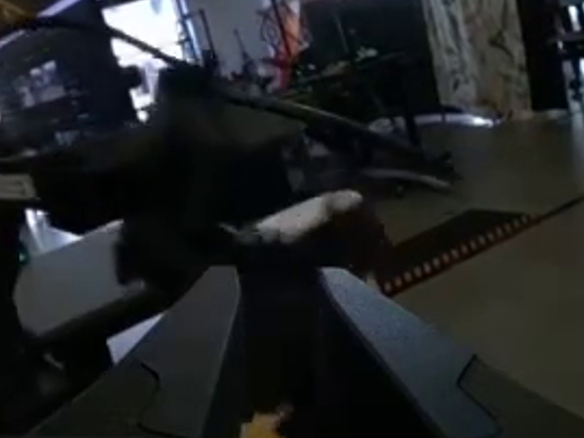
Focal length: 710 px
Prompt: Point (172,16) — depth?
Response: 194.8 inches

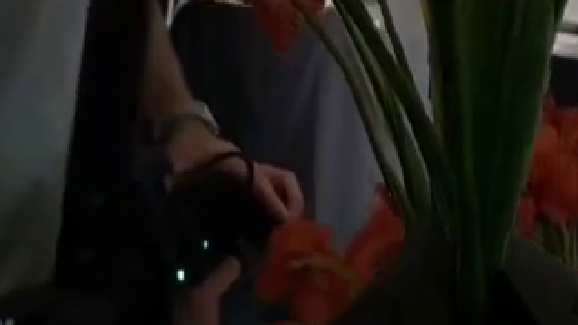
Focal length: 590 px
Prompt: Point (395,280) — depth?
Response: 3.0 inches

